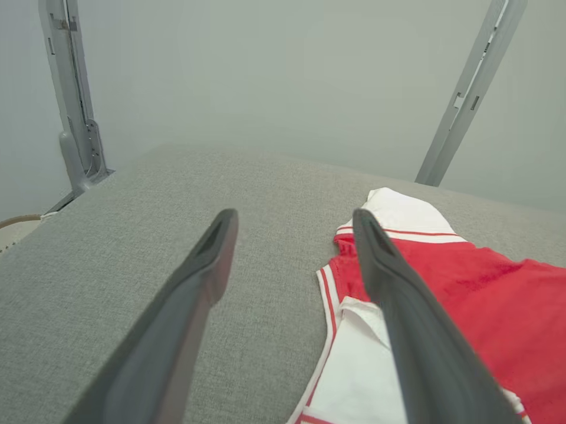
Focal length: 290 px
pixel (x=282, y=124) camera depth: 78.3 cm
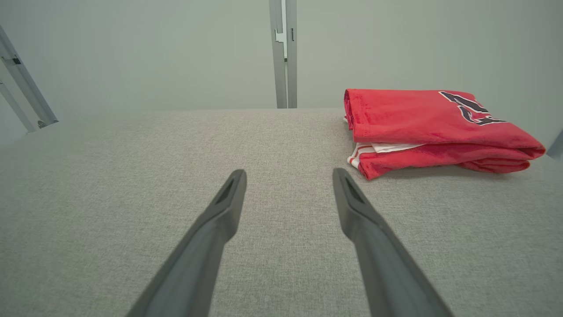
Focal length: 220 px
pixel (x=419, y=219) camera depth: 22.0 cm
